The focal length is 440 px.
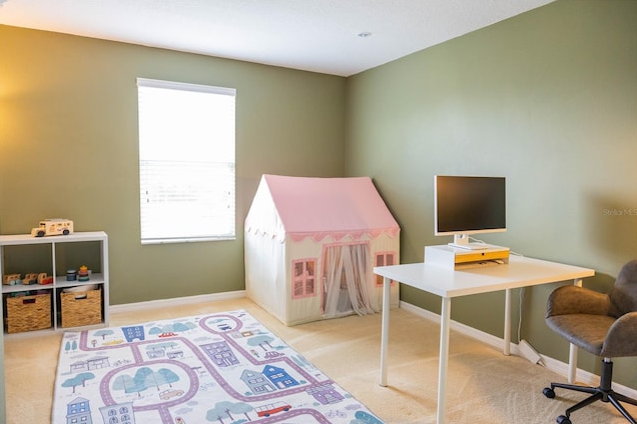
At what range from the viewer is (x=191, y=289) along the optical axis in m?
4.55

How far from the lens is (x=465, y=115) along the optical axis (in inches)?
148

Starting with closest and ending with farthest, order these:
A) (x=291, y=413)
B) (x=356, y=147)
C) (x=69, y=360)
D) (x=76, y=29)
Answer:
(x=291, y=413), (x=69, y=360), (x=76, y=29), (x=356, y=147)

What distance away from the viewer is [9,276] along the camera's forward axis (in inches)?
143

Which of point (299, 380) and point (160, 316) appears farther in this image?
point (160, 316)

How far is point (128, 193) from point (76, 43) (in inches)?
54.9

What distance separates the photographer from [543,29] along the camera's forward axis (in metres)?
3.12

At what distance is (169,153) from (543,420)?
3.74 meters

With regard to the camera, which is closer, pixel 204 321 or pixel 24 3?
pixel 24 3

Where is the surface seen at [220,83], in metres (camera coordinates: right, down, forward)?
(-1.01, -1.33, 4.57)

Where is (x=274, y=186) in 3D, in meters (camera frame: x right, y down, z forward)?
(-0.41, -0.24, 4.20)

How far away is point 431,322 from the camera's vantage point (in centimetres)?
405

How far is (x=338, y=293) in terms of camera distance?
4102 millimetres

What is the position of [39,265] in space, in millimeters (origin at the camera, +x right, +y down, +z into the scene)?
(-2446, 470, 3875)

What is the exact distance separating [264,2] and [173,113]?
1697mm

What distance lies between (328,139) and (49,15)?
292cm

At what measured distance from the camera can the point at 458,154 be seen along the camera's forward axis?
3.81m

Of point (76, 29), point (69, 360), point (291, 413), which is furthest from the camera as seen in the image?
point (76, 29)

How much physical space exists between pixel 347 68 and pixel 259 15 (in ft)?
5.67

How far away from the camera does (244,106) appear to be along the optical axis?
15.5 ft

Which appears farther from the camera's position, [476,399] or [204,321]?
[204,321]

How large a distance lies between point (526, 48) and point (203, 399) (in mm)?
3240

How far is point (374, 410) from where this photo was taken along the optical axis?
250 centimetres
